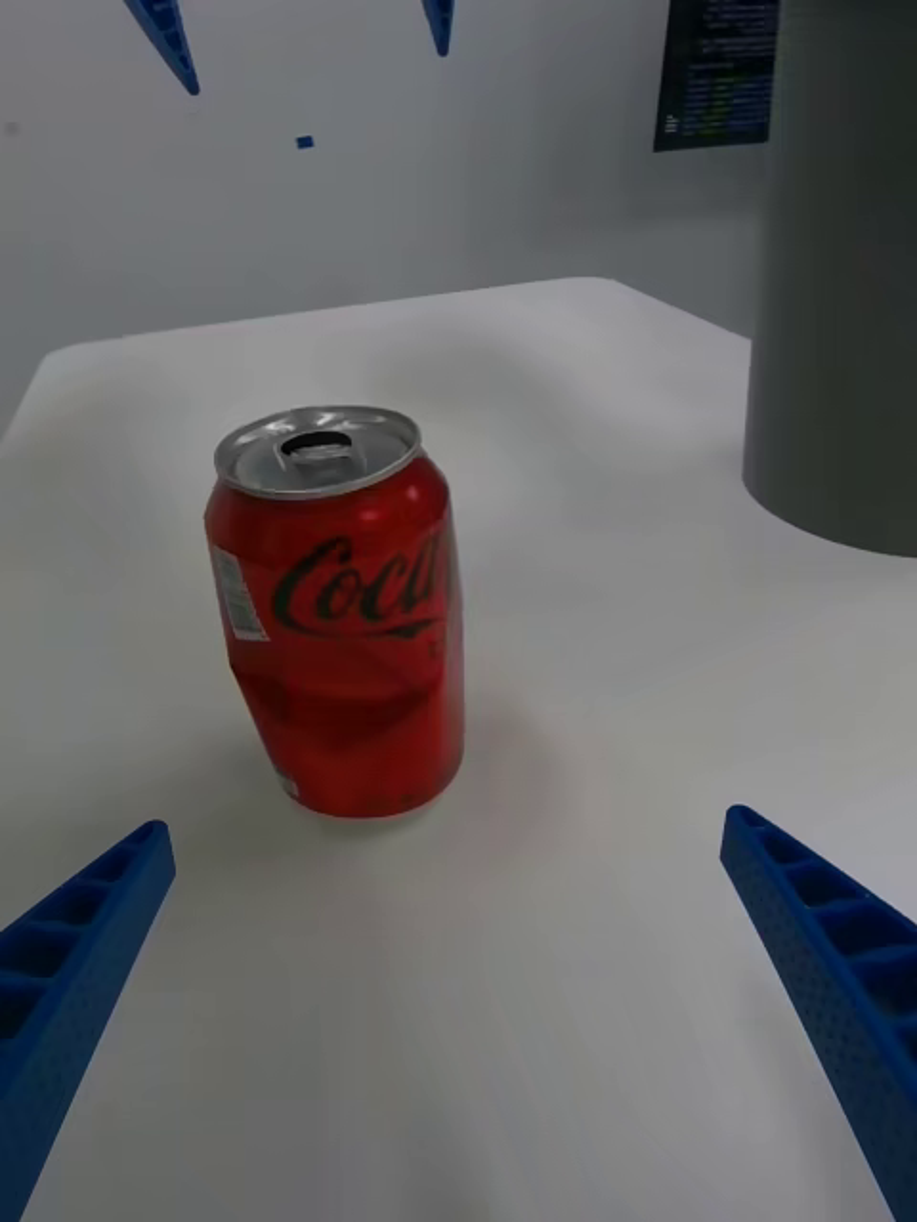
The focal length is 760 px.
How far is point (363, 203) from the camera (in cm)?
148.1
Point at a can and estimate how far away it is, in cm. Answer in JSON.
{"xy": [335, 569], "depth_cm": 18.3}
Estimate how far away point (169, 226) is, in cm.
143.3
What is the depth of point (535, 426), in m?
0.526
